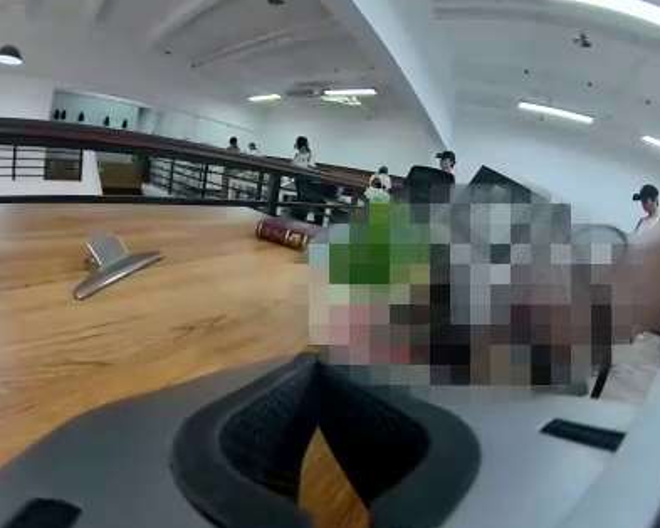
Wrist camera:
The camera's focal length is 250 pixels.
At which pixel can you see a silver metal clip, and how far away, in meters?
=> (115,264), 0.29m
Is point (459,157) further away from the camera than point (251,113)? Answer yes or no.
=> no
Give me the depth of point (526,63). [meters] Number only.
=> 2.49
